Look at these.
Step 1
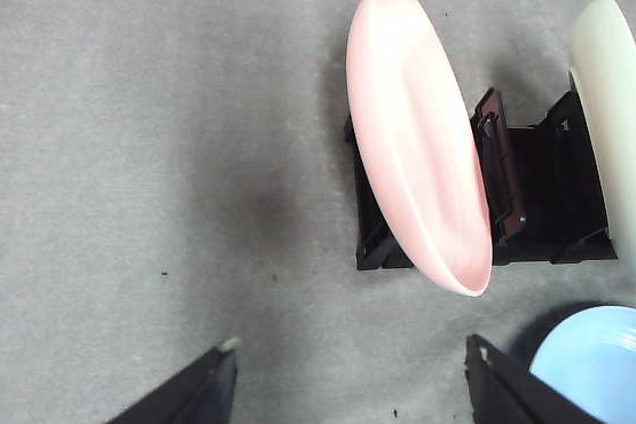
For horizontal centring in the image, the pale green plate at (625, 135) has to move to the left.
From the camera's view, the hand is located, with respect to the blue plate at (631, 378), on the left.
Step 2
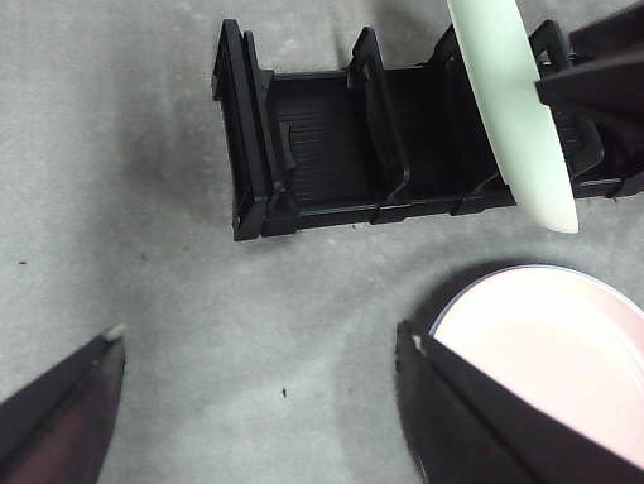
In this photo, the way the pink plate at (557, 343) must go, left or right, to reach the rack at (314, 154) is left.
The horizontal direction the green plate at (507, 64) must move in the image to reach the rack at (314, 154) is left.
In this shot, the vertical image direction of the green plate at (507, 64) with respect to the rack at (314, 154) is up.
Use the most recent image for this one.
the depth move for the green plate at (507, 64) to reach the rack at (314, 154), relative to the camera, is farther
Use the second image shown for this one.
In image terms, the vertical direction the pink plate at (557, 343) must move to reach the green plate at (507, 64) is up.
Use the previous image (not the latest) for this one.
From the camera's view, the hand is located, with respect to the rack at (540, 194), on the left.
